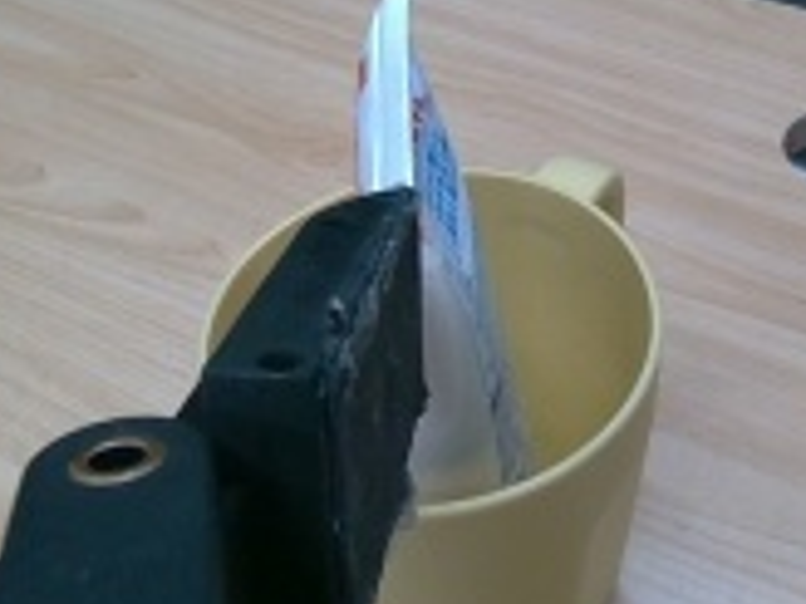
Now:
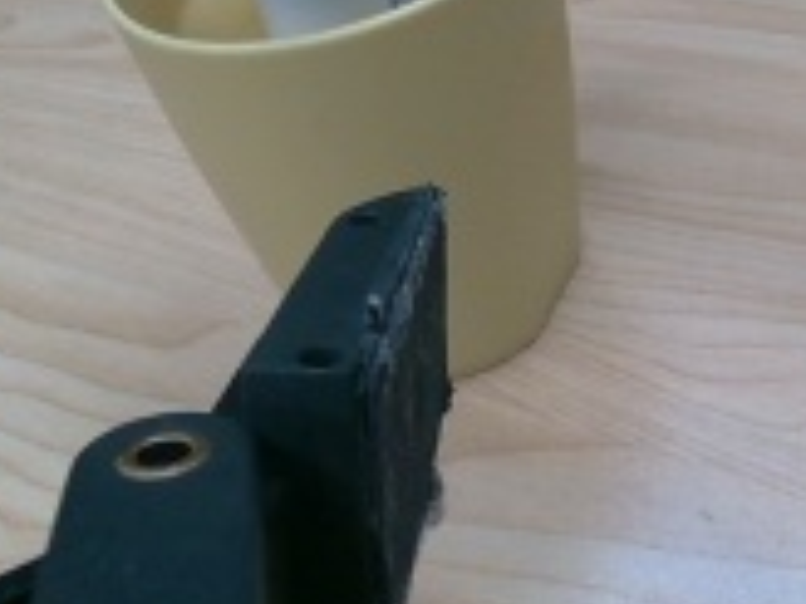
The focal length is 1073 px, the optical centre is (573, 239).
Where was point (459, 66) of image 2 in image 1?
[557, 521]
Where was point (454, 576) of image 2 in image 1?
out of view
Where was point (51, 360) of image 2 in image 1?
out of view
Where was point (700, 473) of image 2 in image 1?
out of view
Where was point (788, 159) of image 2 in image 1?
out of view
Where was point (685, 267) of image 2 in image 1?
out of view
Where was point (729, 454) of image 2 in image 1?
out of view
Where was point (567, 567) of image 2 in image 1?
out of view
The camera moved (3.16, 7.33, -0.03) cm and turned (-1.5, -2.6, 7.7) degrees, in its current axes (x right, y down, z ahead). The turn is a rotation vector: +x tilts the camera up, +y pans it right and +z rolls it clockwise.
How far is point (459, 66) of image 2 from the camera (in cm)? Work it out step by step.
In image 1: (557, 521)
Lens distortion: small
With the camera's turn undone = (557, 521) rotated by (1.5, 2.6, -7.7) degrees = (641, 488)
Parallax in y = 488 - 66 = 422 px
Pixels from centre = 488 - 239 = 249 px
Depth = (focal length * move down - pixels from centre * move ahead) / parallax = (1073 * 7.33 - 249 * (-0.03)) / 422 = (7865.09 - (-7.47)) / 422 = 7872.56 / 422 = 18.7 cm
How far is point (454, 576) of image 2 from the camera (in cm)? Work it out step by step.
In image 1: out of view, so can't triangulate
Estimated depth: about 21.3 cm
